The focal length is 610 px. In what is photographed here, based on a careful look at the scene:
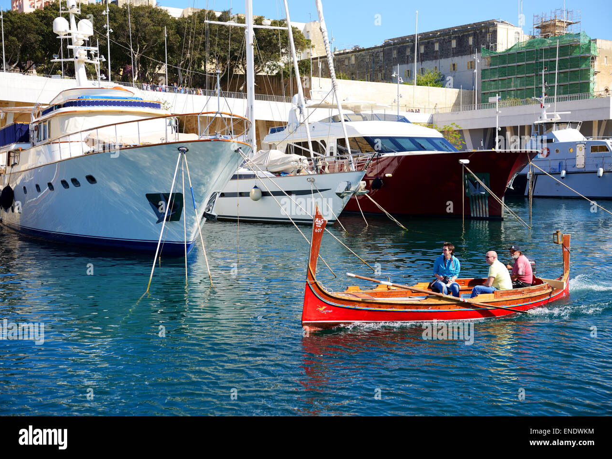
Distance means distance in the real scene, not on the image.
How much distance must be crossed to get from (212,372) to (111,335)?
2.96 m

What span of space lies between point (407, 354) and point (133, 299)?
281 inches

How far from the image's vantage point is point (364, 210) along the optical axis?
3092 cm

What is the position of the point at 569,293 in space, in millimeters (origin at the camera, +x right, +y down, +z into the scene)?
(6156, 1501, 14190)

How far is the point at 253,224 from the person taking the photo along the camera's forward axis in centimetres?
2924

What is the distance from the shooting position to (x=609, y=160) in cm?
4036

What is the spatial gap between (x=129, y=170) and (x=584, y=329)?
1293cm

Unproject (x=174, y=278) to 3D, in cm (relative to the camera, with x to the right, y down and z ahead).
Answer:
(-367, 136, 1694)

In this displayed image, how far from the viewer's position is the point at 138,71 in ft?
187

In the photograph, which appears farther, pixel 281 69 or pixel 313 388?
pixel 281 69

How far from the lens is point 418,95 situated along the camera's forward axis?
71864 millimetres

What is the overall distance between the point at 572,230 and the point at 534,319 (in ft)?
49.5

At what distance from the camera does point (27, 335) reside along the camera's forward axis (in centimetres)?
1149

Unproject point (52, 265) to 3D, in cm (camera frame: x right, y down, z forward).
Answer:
(-781, 111, 1869)

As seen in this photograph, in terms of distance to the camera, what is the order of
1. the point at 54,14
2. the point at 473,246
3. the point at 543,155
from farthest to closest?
the point at 54,14 > the point at 543,155 > the point at 473,246

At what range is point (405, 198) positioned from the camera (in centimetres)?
2900

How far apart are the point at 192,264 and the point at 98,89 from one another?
7.90 metres

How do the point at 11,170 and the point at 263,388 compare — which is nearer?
the point at 263,388

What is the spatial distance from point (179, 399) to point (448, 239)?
16416 millimetres

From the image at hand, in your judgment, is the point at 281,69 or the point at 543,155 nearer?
the point at 543,155

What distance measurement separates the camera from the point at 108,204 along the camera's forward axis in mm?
19318

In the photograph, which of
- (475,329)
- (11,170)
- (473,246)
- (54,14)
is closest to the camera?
(475,329)

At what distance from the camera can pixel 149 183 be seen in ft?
59.3
